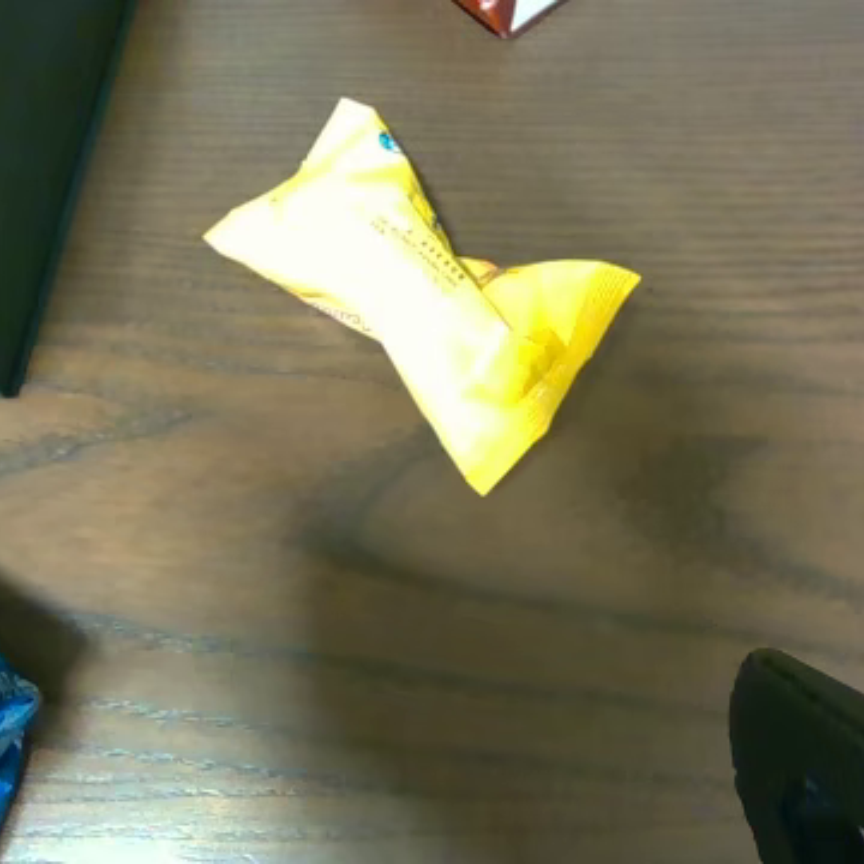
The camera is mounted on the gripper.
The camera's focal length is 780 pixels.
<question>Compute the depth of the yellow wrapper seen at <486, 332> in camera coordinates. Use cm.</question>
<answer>19 centimetres</answer>
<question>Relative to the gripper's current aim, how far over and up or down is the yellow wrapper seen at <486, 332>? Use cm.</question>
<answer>3 centimetres to the right / 1 centimetre up</answer>
